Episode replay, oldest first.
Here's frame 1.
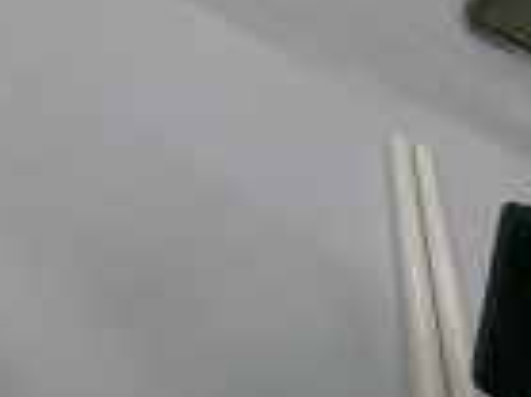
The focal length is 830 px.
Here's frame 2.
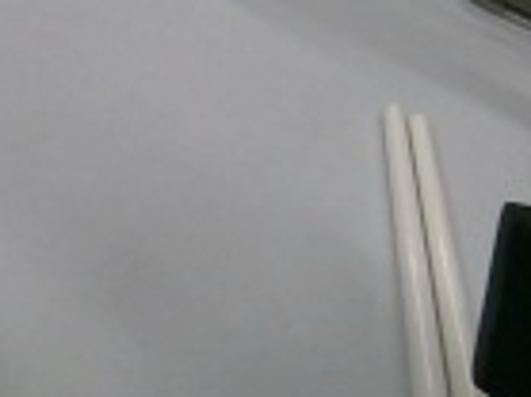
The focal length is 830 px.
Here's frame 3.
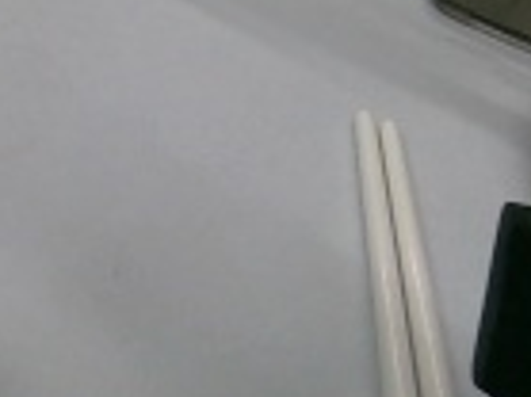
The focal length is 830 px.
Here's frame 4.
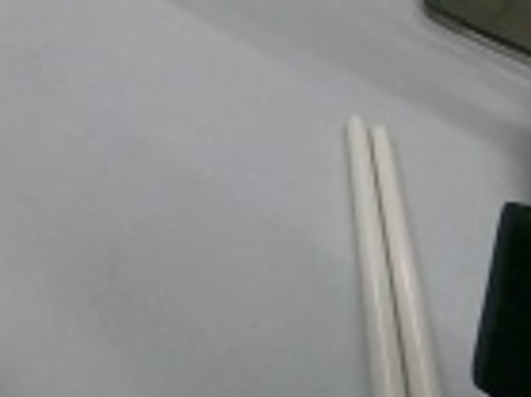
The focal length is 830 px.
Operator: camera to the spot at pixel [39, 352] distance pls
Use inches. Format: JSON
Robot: {"value_in": 5.8}
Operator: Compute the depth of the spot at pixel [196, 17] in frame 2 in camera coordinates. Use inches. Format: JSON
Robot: {"value_in": 7.9}
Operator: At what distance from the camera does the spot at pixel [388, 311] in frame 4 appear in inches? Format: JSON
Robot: {"value_in": 6.5}
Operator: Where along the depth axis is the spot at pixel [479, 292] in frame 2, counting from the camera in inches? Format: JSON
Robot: {"value_in": 6.4}
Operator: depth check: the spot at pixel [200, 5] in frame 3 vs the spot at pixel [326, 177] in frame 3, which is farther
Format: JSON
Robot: {"value": "spot at pixel [200, 5] in frame 3"}
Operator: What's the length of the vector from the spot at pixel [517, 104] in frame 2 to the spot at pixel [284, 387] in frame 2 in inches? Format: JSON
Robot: {"value_in": 3.4}
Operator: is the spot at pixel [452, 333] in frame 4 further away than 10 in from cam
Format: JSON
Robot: {"value": false}
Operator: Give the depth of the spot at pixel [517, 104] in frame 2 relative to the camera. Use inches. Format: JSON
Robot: {"value_in": 7.7}
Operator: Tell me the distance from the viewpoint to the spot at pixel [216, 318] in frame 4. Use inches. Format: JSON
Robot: {"value_in": 6.3}
